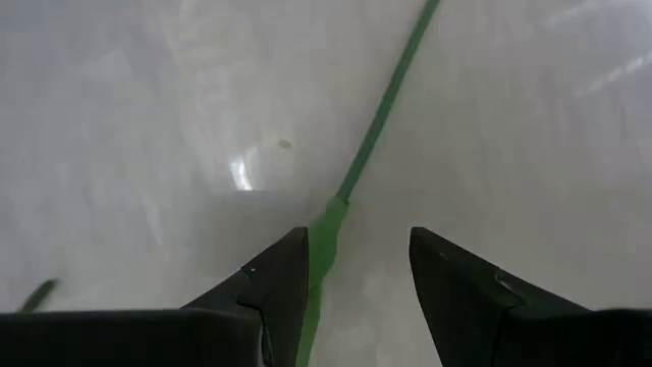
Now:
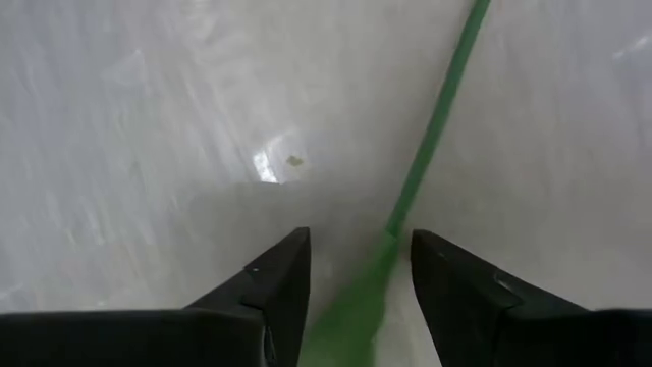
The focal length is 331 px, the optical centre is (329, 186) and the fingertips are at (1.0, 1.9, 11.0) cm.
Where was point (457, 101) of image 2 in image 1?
[406, 96]
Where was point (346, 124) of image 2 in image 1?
[321, 128]
